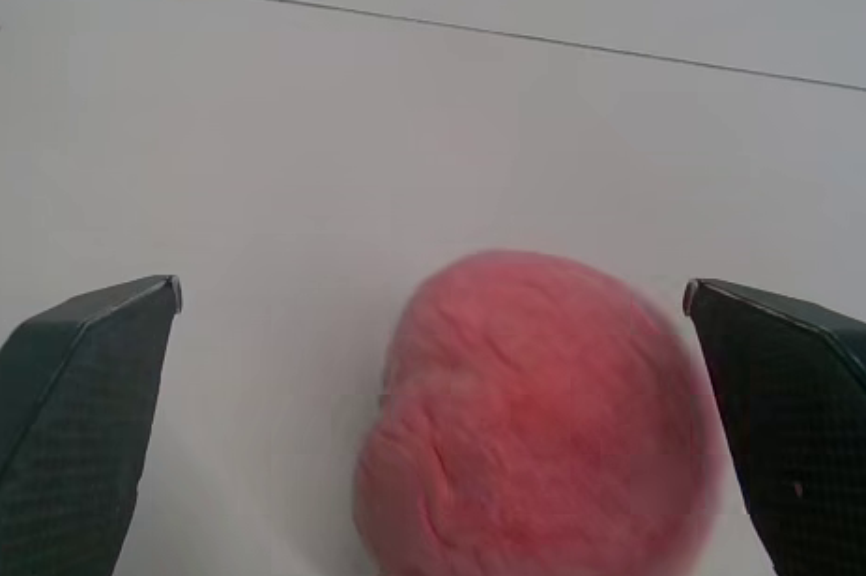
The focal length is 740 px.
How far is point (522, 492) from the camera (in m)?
0.093
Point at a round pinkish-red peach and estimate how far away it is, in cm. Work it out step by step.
Pixel: (541, 442)
Opposite edges: (380, 406), (714, 494)
Span in the image = √((714 − 380)² + (494 − 406)²) = 345 px
Physical span ≈ 4.6 cm
Depth = focal length × physical span / span in the image = 740 × 4.6 / 345 = 9.9 cm
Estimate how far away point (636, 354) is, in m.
0.101
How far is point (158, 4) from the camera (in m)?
0.252
